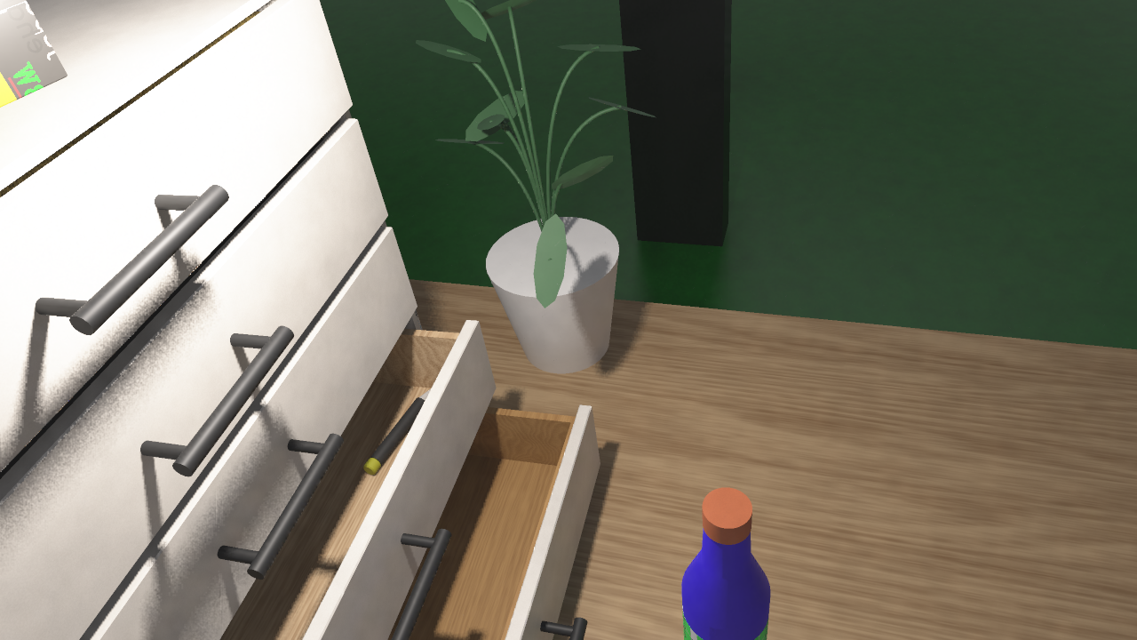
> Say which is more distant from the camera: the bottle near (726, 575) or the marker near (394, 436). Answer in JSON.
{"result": "marker"}
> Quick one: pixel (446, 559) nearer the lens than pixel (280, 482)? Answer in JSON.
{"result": false}
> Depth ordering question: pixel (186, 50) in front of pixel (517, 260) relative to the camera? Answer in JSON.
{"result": true}
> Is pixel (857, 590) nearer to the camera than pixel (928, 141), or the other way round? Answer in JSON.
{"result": "pixel (857, 590)"}
